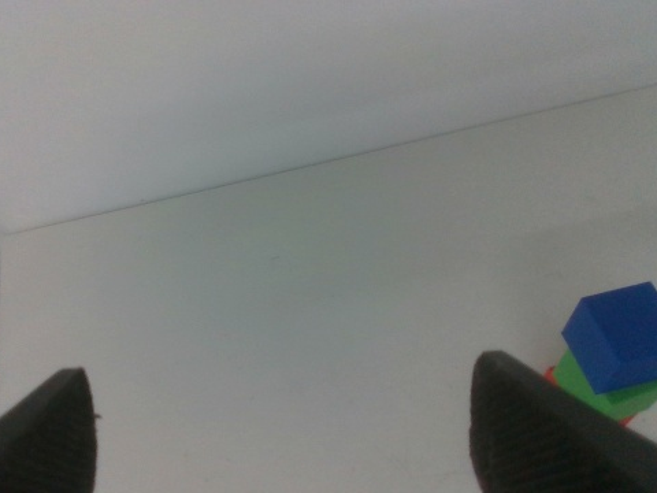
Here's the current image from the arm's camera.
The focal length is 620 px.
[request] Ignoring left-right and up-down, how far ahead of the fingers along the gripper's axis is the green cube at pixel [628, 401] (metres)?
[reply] 0.244
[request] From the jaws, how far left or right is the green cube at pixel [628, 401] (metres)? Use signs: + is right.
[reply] 0.236
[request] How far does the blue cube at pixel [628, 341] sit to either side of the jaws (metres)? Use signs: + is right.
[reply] 0.216
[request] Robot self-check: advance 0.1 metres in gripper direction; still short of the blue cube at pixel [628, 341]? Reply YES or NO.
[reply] YES
